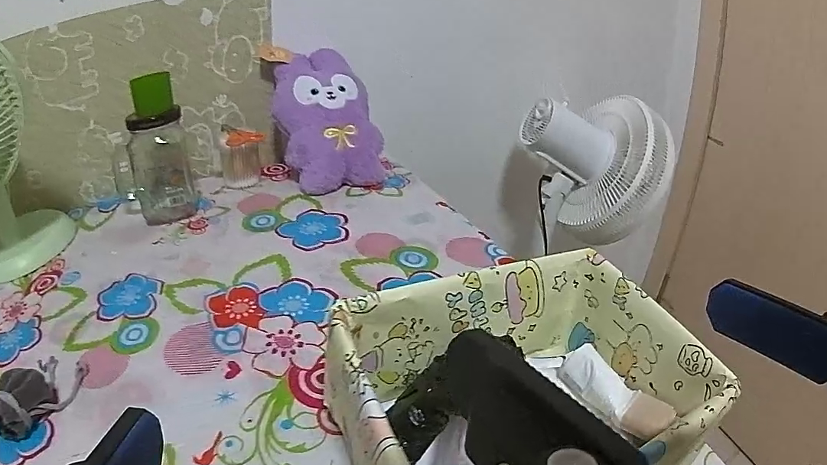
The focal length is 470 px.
- Reading the objects left to right like words in a sentence, does the purple plush bunny come before or after the white floor fan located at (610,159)?
- before
- If the camera were centred on the white floor fan and should pan to centre the green lid, which pan direction would be an error, right or left?
- right
- Which way should the wrist shift in the image, right or left, to go from hovering above the green lid to hovering above the purple plush bunny?
- right
